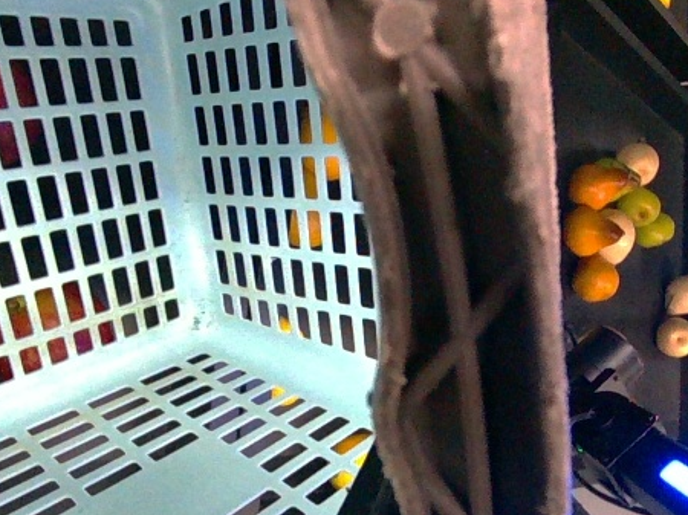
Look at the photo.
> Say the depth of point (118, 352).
337 mm
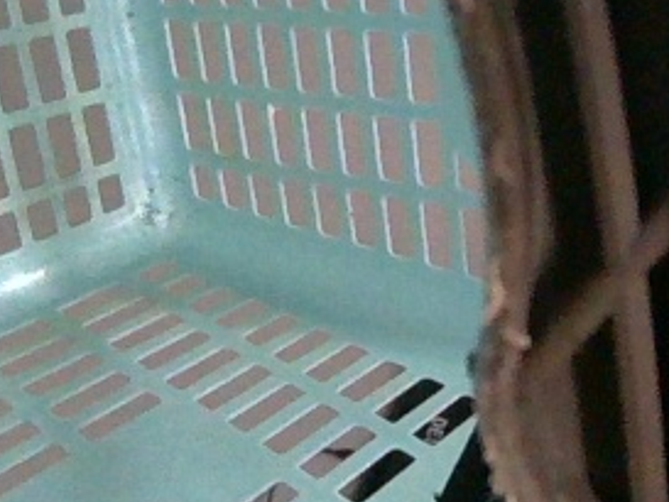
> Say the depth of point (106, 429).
300 mm
